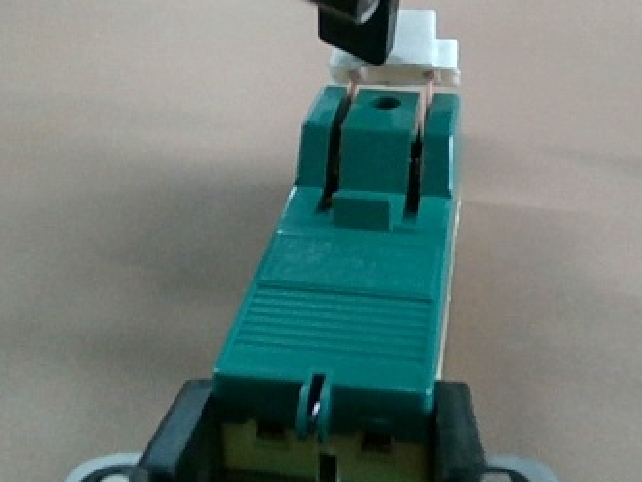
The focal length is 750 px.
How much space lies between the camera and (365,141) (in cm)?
19.1

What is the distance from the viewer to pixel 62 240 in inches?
9.26

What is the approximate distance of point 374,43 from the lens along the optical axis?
7.87 inches

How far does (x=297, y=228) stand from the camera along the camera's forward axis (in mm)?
184

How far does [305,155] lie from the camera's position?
19.8 centimetres

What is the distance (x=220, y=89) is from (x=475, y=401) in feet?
0.657

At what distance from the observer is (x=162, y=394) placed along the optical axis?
0.182m

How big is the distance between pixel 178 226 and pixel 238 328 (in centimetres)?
9.0

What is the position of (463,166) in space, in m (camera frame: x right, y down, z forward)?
(0.053, -0.027, 0.271)

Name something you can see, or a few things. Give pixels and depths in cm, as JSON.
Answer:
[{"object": "load switch", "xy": [342, 284], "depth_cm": 16.5}]

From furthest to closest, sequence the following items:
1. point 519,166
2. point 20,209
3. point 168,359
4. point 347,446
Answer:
point 519,166 → point 20,209 → point 168,359 → point 347,446

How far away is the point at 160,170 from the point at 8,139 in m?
0.066

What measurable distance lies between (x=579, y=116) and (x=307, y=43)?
0.145m

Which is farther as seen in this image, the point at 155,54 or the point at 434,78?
the point at 155,54

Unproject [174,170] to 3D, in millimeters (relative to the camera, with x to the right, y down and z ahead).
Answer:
(-52, -25, 270)

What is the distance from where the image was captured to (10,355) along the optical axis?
0.637 feet

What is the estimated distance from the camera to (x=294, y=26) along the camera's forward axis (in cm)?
39.8

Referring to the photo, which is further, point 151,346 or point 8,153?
point 8,153
